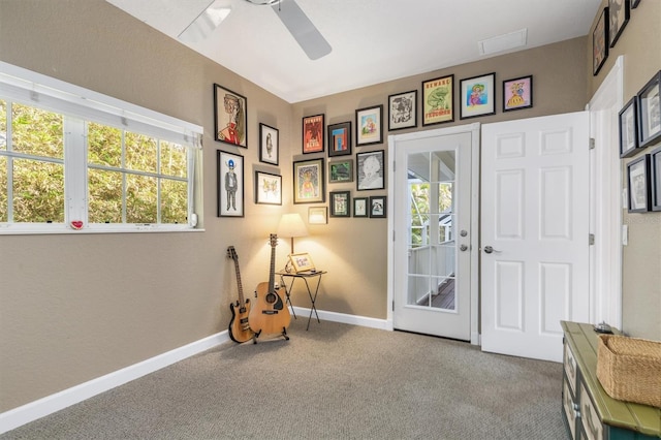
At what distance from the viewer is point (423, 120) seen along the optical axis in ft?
10.6

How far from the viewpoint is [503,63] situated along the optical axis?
2867mm

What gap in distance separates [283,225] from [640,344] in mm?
2832

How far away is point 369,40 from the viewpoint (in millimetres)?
2662

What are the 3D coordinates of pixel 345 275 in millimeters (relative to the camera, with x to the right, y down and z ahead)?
(170, 627, 3625)

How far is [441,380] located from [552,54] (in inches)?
110

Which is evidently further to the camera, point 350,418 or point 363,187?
point 363,187

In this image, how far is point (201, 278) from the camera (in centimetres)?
285

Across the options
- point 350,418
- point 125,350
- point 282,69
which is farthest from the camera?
point 282,69

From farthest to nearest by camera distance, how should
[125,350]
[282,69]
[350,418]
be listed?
[282,69], [125,350], [350,418]

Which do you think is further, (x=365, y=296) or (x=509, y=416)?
(x=365, y=296)

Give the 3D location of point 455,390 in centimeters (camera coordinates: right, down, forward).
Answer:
(84, 115, 214)

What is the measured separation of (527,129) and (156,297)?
3281 mm

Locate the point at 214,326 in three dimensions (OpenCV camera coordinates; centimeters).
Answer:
(-108, 99, 296)

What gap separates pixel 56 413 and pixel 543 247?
357 centimetres

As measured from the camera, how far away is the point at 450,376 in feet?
7.68

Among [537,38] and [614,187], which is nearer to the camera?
[614,187]

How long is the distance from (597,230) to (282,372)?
8.55ft

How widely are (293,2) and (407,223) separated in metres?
2.23

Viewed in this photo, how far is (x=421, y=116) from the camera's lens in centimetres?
323

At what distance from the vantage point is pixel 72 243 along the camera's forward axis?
2.02m

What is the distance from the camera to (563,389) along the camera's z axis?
5.96ft

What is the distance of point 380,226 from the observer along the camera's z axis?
344 centimetres
